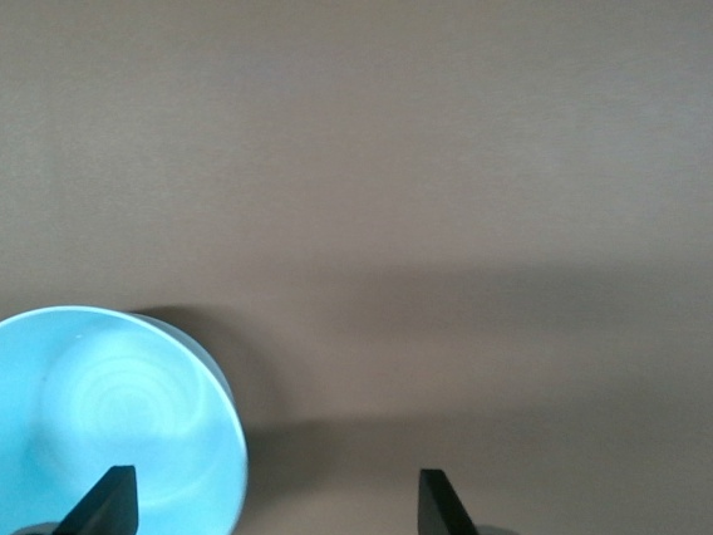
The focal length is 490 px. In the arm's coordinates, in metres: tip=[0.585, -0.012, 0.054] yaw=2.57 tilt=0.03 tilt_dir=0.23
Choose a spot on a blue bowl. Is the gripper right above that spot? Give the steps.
Blue bowl: pixel (67, 392)
Going straight down, the gripper lands at: (292, 416)
Gap right in the picture ≈ -0.102 m
Gap up in the picture ≈ 0.013 m
Picture right, in the arm's axes = (cos(yaw), sin(yaw)) = (cos(2.57), sin(2.57)) = (-0.841, 0.541)
Picture up, in the arm's axes = (-sin(yaw), cos(yaw)) = (-0.541, -0.841)
Move = gap right * picture right + gap up * picture up = -0.102 * (-0.841, 0.541) + 0.013 * (-0.541, -0.841) = (0.079, -0.066) m
New position = tip + move = (0.585, -0.012) + (0.079, -0.066) = (0.664, -0.078) m
Distance to move = sqrt(0.079^2 + (-0.066)^2) = 0.103 m
Lined up (within 0.02 m)? 0.103 >= 0.02, so no
